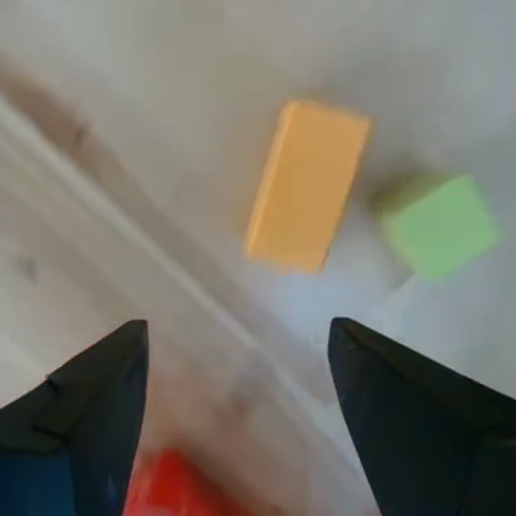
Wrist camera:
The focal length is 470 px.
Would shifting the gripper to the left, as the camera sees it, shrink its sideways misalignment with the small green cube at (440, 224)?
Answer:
no
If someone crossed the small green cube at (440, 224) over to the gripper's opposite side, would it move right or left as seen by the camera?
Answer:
left
